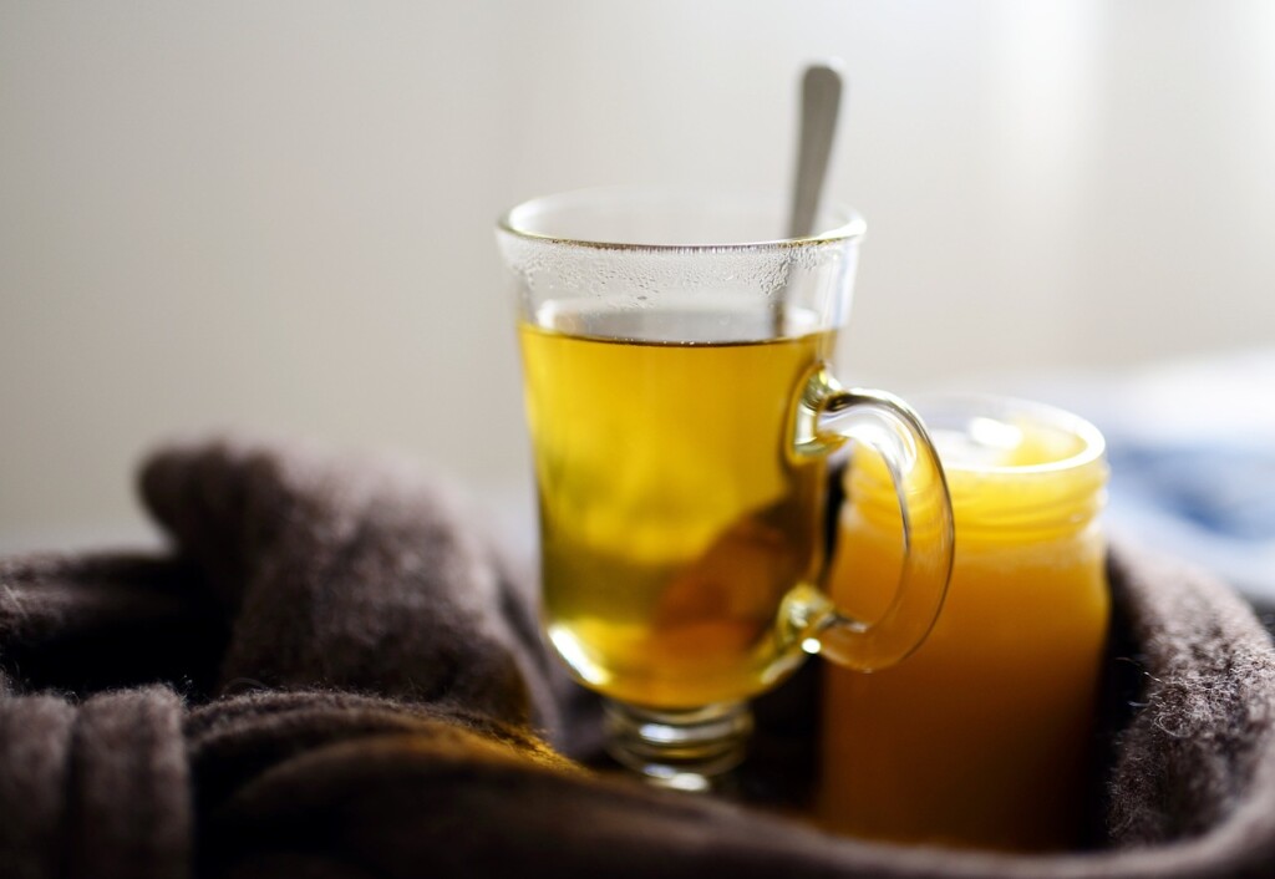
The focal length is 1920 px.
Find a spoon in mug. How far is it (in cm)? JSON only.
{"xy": [813, 145], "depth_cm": 46.5}
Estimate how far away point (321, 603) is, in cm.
44.4
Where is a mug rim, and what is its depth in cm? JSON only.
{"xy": [670, 194], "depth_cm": 48.8}
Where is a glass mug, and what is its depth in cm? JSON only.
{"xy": [701, 460], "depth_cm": 43.1}
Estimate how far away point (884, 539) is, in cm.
43.9
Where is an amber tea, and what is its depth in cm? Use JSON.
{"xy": [674, 496], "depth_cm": 43.3}
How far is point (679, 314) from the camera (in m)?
0.426
